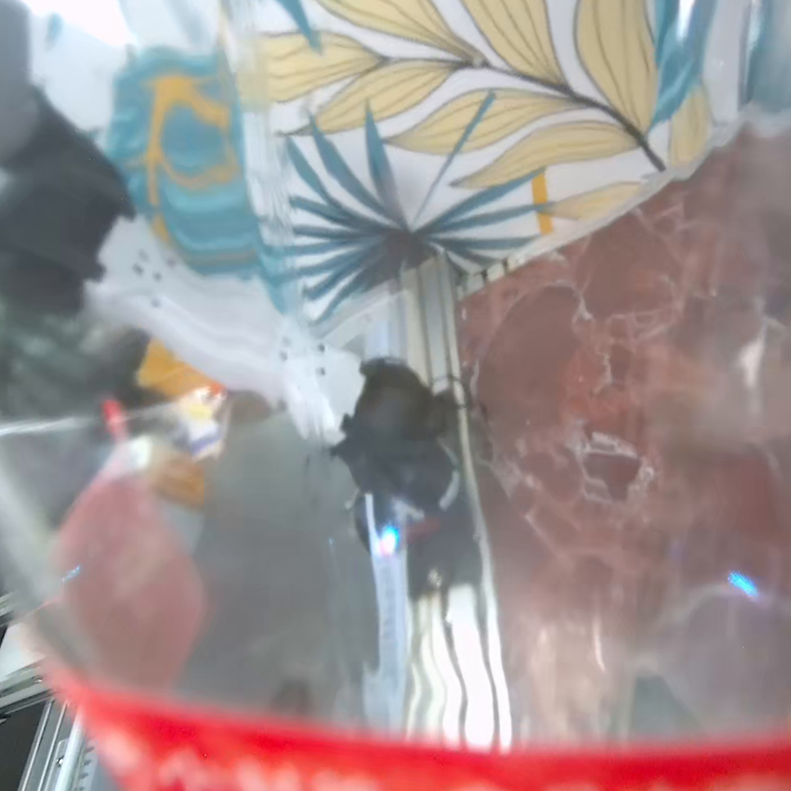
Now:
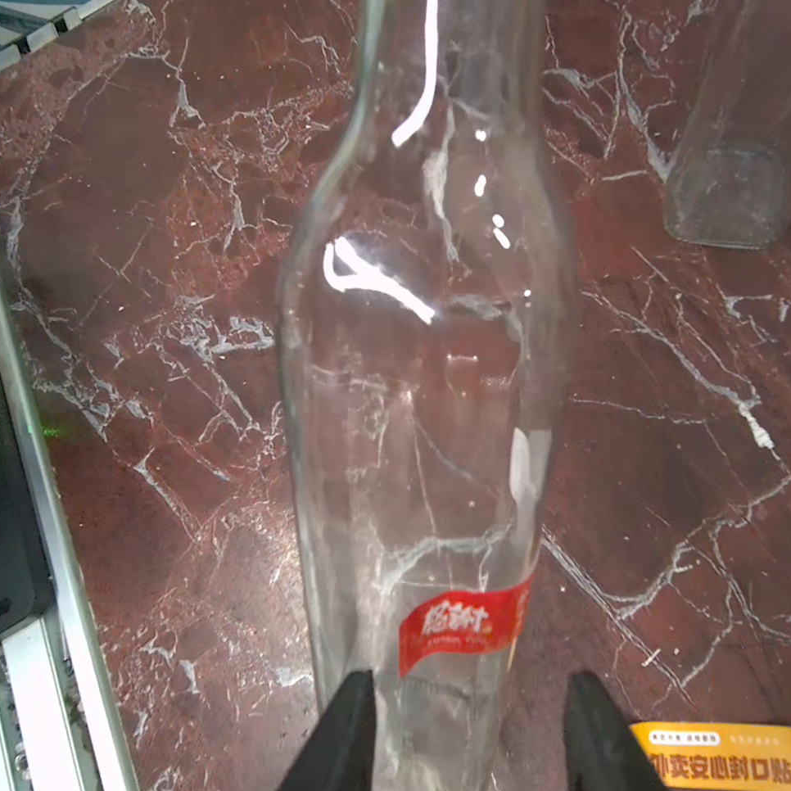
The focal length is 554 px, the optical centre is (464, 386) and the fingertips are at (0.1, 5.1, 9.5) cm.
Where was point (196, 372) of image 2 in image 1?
[571, 464]
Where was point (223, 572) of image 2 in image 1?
[572, 580]
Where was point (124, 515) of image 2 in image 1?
[517, 542]
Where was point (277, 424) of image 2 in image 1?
[621, 500]
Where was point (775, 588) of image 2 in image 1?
out of view
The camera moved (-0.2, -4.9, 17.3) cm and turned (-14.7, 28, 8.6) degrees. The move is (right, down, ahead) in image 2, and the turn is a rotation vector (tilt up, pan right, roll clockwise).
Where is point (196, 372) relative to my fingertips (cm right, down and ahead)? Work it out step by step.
In image 1: (571, 464)
Lens distortion: small
Without the rotation = (571, 464) rotated by (14.7, -28, -8.6) degrees = (293, 323)
Parallax in x = 293 − 196 = 97 px
Pixels from centre = 293 − 464 = -171 px
Depth = (focal length × move right − pixels from centre × move ahead) / parallax = (554 × (-0.2) − (-171) × 17.3) / 97 = (-110.8 − (-2958.3)) / 97 = 2847.5 / 97 = 29.4 cm
Right of the camera = (x − centre x) × depth / focal length = (196 − 464) × 29.4 / 554 = -14.2 cm
Down from the camera = (y − centre y) × depth / focal length = (372 − 386) × 29.4 / 554 = -0.7 cm
Offset = (right, down, depth) − fingertips = (-14.2, -0.7, 29.4) − (0.1, 5.1, 9.5) = (-14.3, -5.8, 19.9) cm
Between the fingers? no
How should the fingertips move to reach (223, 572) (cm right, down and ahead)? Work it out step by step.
In image 1: (572, 580)
Lens distortion: small
Without the rotation = (572, 580) rotated by (14.7, -28, -8.6) degrees = (313, 433)
Parallax in y = 433 − 572 = -139 px
Pixels from centre = 433 − 386 = 47 px
Depth = (focal length × move down − pixels from centre × move ahead) / parallax = (554 × (-4.9) − 47 × 17.3) / (-139) = (-2714.6 − 813.1) / (-139) = -3527.7 / (-139) = 25.4 cm
Right of the camera ≈ -11.0 cm
Down from the camera ≈ 8.0 cm
Offset = (right, down, depth) − fingertips = (-11.0, 8.0, 25.4) − (0.1, 5.1, 9.5) = (-11.1, 2.9, 15.9) cm
Between the fingers? no
